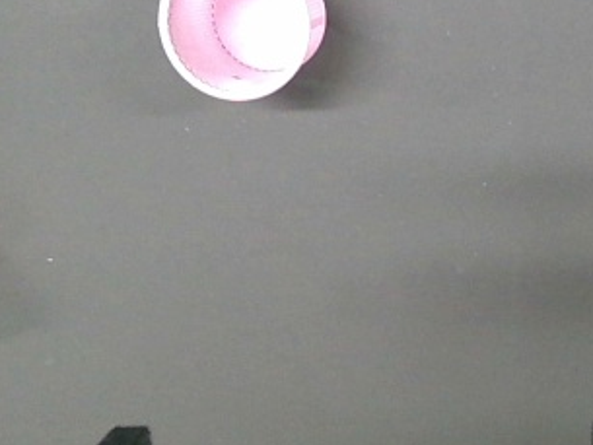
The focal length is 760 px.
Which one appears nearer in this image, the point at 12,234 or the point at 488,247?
the point at 488,247

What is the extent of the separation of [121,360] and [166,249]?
10.8 centimetres

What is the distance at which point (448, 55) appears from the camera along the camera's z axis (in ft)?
1.738

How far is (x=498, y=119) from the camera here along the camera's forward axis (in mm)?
538

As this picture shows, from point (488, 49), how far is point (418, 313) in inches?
8.43

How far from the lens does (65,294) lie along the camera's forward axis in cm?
64.3

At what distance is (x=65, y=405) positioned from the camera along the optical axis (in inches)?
26.68

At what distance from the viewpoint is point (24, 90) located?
1.949 ft

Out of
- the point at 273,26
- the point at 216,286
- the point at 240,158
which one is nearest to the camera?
the point at 273,26

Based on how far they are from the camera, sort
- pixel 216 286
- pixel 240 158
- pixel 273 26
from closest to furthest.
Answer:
pixel 273 26 → pixel 240 158 → pixel 216 286

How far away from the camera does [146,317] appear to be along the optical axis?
638 millimetres

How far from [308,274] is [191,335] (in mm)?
111

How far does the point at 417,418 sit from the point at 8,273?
34.9cm

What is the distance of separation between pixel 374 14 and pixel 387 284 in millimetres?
208

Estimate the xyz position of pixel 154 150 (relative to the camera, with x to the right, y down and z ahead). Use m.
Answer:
(-0.105, -0.055, 0.591)

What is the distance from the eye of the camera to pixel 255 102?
22.29 inches

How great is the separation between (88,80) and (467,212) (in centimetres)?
29.8

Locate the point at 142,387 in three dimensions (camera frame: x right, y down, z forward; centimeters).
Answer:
(-12.4, 13.6, 66.0)

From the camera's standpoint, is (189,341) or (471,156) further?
(189,341)

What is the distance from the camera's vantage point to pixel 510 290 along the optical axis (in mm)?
577

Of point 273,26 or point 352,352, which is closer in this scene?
point 273,26

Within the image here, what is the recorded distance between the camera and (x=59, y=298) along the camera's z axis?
0.645m

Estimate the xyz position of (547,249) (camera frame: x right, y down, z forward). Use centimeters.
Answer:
(19.3, 2.1, 56.2)
